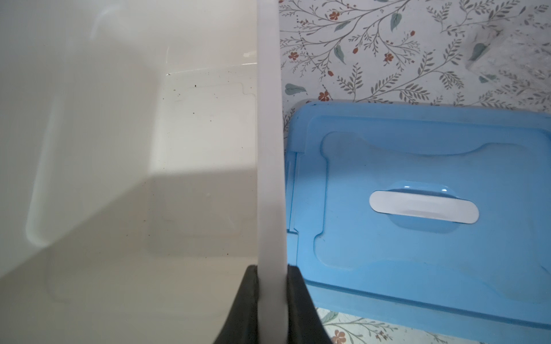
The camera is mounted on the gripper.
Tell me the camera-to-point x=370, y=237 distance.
23.0 centimetres
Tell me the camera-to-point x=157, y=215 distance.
25.3 centimetres
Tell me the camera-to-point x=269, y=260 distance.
8.3 centimetres
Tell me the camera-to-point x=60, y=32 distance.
18.6 centimetres
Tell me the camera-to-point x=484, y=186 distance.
22.3 centimetres
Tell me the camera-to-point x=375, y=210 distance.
23.3 centimetres
